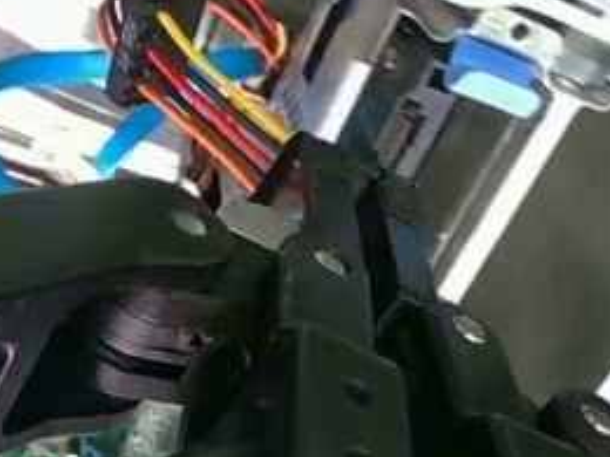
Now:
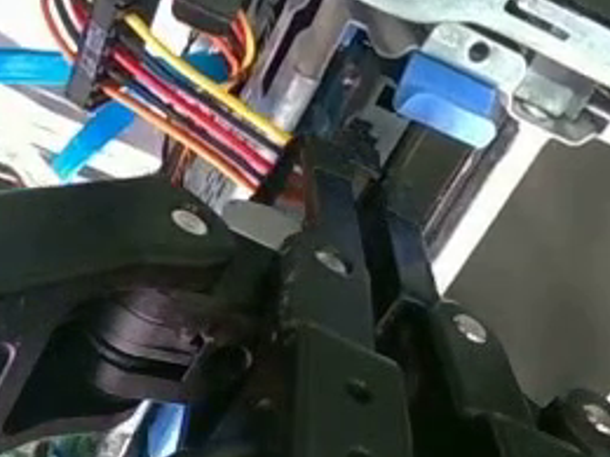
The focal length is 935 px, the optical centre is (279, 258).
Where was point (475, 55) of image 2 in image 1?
[516, 34]
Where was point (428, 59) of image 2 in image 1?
[475, 41]
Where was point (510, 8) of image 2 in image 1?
out of view
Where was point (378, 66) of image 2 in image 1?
[429, 50]
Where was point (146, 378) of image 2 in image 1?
on the gripper
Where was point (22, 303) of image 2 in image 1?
on the gripper
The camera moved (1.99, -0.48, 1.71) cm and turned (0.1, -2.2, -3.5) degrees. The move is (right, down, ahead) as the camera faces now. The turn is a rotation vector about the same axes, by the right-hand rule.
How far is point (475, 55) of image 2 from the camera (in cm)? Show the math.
Match in image 1: (516, 34)
Lens distortion: small
Without the rotation = (516, 34) rotated by (-0.1, 2.2, 3.5) degrees = (568, 49)
Parallax in x = 568 - 475 = 93 px
Pixels from centre = 568 - 279 = 289 px
Depth = (focal length * move right - pixels from centre * move ahead) / parallax = (935 * 1.99 - 289 * 1.71) / 93 = (1860.65 - 494.19) / 93 = 1366.46 / 93 = 14.7 cm
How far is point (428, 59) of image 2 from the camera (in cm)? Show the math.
Match in image 1: (475, 41)
Lens distortion: small
Without the rotation = (475, 41) rotated by (-0.1, 2.2, 3.5) degrees = (526, 54)
Parallax in x = 526 - 428 = 98 px
Pixels from centre = 526 - 279 = 247 px
Depth = (focal length * move right - pixels from centre * move ahead) / parallax = (935 * 1.99 - 247 * 1.71) / 98 = (1860.65 - 422.37) / 98 = 1438.28 / 98 = 14.7 cm
